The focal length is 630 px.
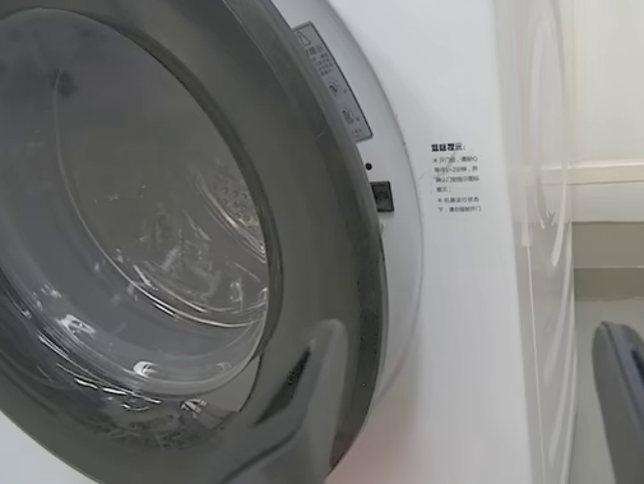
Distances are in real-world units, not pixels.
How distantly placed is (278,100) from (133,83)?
0.171 meters

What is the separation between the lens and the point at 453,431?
0.463 m

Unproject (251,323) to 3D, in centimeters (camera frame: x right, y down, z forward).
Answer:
(-5.6, 6.6, 53.6)

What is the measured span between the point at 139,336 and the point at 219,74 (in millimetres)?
293

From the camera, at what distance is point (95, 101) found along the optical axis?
0.531 metres

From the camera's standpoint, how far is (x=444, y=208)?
0.397 meters

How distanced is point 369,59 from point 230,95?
88 millimetres

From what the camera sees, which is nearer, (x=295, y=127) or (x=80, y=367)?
(x=295, y=127)

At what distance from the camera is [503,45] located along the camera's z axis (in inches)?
14.19

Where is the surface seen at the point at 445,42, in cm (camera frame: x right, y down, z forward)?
(7.1, -11.6, 35.7)

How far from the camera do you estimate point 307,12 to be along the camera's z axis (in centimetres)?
39.2

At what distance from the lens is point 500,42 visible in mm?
355

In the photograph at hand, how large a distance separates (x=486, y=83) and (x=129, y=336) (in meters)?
0.401

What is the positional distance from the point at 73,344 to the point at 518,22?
1.498 ft

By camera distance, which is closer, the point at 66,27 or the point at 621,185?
the point at 66,27

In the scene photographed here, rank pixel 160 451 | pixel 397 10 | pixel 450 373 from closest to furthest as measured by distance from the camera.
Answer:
pixel 397 10 → pixel 450 373 → pixel 160 451

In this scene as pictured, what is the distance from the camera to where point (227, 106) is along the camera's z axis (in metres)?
0.405

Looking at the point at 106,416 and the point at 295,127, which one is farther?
the point at 106,416

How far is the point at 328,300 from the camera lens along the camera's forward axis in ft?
1.367

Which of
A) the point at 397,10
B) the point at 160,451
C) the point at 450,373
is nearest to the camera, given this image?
the point at 397,10

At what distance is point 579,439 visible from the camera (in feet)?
2.486

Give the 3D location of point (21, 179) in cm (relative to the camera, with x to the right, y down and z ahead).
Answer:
(-25.0, -5.4, 58.4)

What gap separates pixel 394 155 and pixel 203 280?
0.233 meters
